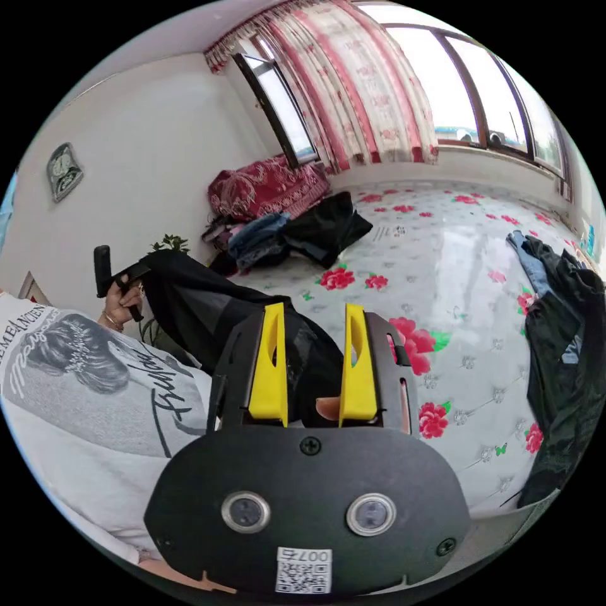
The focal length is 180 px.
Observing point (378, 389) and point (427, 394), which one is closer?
point (378, 389)

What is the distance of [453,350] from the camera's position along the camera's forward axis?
1.158 ft

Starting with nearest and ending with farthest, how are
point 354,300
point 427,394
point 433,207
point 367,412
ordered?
point 367,412 → point 427,394 → point 354,300 → point 433,207

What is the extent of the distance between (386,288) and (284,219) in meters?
0.598

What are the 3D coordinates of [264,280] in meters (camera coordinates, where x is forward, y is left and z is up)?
(0.908, 0.202, 0.151)

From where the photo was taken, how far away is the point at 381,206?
42.62 inches

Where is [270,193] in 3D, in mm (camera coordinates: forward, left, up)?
(1272, 271, 959)

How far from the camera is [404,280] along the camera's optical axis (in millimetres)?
574

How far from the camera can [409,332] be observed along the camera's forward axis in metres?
0.439

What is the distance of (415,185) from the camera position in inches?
46.66

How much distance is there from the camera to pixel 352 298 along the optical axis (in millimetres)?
609

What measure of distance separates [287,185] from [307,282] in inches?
46.71

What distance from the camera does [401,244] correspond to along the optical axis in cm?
72.1

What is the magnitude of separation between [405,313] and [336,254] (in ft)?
1.234

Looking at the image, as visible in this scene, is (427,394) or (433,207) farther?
(433,207)

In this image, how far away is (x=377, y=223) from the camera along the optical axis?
0.932m

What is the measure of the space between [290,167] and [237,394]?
1879mm

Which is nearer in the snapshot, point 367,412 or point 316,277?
point 367,412

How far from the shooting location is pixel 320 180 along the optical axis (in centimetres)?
159.5

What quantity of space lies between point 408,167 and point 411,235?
3.493 ft

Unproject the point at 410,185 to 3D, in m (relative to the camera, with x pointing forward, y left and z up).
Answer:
(1.211, -0.990, 1.140)

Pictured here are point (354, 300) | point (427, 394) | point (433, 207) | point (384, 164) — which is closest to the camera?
point (427, 394)

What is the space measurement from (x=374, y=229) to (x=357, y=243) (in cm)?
18.0
